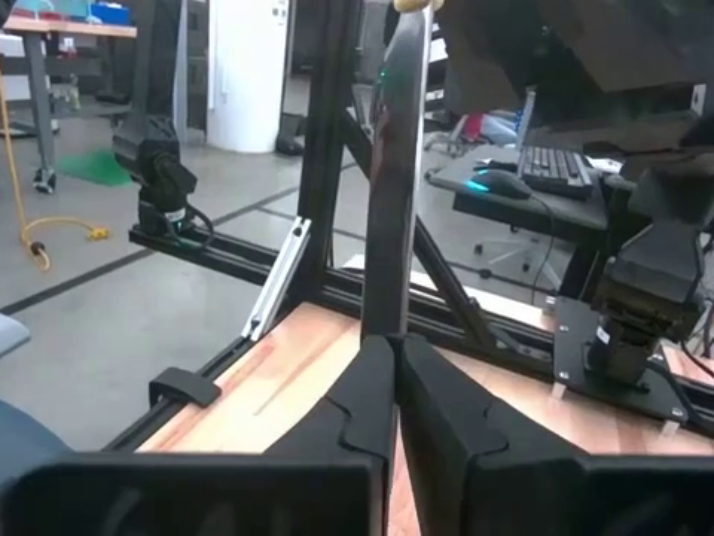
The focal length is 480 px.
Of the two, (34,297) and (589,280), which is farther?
(34,297)

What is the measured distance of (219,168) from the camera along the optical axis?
425.5cm

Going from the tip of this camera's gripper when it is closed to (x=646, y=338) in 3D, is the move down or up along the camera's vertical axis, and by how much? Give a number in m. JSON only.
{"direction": "down", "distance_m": 0.051}

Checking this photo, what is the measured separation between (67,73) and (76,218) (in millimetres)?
1486

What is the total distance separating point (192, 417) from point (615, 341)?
413 mm

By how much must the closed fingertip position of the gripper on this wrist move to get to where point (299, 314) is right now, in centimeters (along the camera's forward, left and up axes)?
(46.4, 7.6, -3.7)

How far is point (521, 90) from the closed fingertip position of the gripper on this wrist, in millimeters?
100

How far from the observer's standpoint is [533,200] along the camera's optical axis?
3.193 ft

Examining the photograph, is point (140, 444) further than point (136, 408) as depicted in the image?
No

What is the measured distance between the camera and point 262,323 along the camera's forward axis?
523 millimetres

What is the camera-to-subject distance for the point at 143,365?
1.77 meters

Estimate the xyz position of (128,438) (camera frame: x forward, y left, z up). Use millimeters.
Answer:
(369, 177, -132)

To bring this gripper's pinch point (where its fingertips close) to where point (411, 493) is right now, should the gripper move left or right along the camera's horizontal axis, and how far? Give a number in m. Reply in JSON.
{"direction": "right", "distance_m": 0.033}

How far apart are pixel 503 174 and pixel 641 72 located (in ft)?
3.01

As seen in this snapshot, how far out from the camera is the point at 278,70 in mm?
4475

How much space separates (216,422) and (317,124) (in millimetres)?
313

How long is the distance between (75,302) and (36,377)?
0.49 m

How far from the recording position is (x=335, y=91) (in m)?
0.50

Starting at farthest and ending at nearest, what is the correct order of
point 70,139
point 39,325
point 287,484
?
point 70,139, point 39,325, point 287,484

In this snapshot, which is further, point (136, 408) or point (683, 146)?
point (136, 408)

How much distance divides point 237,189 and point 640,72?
3866mm

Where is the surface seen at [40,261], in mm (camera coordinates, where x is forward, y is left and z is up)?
(2331, 1558, 33)

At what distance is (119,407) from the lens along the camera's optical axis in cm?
156.1

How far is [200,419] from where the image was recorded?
399mm

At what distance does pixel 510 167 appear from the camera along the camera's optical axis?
1.13 m

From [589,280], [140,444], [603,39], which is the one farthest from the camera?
[589,280]

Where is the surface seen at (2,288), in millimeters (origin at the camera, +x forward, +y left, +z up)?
(2071, 1559, -88)
